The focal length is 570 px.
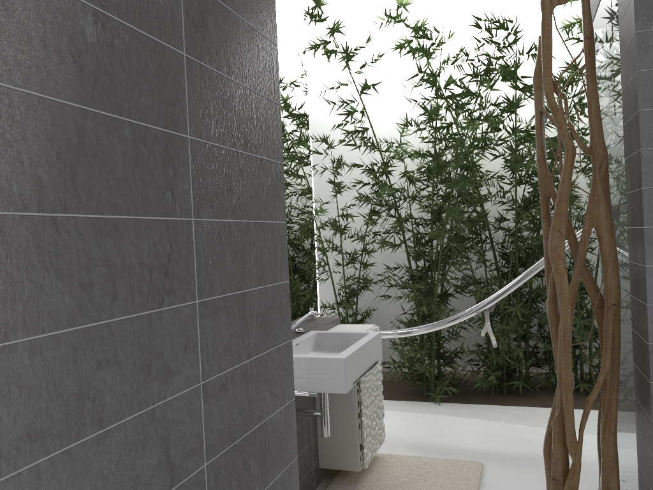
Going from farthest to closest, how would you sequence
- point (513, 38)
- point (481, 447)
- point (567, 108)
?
point (513, 38), point (481, 447), point (567, 108)

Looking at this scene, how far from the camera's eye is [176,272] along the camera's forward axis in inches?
34.1

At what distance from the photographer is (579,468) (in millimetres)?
2094

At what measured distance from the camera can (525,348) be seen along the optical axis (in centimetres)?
552

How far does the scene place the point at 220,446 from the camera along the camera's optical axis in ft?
3.18

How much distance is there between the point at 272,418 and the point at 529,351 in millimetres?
5351

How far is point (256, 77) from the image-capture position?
1.16 metres

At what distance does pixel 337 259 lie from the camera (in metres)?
6.63

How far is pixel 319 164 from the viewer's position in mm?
6670

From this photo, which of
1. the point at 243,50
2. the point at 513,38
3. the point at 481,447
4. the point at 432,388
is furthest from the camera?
the point at 513,38

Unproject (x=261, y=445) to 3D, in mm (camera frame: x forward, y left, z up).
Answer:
(1113, 129, -395)

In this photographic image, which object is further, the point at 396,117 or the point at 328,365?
the point at 396,117

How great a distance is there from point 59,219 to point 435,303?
479 cm

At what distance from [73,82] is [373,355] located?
227cm

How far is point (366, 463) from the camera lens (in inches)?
120

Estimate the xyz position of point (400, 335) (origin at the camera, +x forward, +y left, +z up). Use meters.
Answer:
(3.99, -0.52, -0.64)

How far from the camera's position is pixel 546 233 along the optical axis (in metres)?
2.27

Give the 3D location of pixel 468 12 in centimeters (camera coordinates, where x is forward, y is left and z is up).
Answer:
(608, -152, 250)

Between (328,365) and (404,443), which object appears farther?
(404,443)

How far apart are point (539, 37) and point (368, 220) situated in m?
3.40

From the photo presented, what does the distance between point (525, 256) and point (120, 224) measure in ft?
17.1

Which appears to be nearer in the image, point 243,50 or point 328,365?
point 243,50

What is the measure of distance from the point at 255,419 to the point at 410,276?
178 inches
